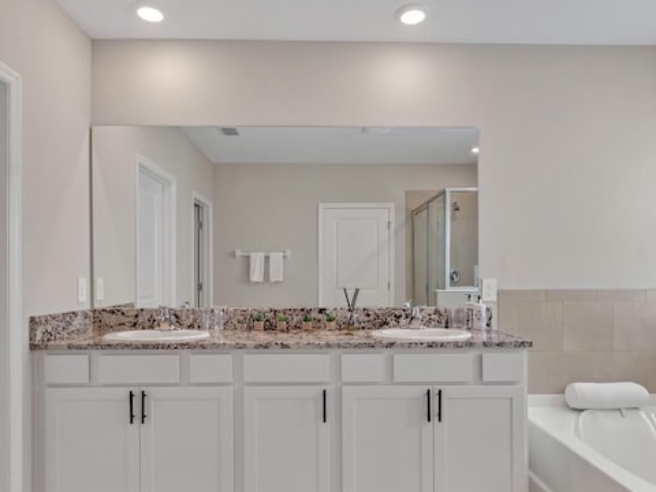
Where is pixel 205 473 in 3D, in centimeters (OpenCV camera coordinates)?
(-54, 100, 237)

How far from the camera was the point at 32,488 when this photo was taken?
2334 mm

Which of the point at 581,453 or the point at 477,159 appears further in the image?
the point at 477,159

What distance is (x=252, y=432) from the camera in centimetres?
238

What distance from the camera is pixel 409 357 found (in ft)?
7.93

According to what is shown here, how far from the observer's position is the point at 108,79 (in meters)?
2.99

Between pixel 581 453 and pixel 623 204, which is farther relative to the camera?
pixel 623 204

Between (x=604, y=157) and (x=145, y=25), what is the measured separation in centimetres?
253

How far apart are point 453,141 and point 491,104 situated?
29 centimetres

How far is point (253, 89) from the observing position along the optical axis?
3.01m

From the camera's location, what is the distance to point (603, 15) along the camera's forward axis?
2.75 metres

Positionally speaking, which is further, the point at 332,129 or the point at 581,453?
the point at 332,129

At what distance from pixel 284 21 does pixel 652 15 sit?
5.91ft

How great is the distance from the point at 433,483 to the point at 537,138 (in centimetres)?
189

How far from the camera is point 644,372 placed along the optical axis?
120 inches

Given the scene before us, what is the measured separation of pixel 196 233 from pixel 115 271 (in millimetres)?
467

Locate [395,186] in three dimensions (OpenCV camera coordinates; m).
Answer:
(0.37, -0.32, 3.01)

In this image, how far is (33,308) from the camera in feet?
7.76

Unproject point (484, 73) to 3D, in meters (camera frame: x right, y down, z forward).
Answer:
(0.85, -0.93, 3.05)

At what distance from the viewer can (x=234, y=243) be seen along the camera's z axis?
3.01 m

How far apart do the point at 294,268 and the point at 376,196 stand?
0.59m
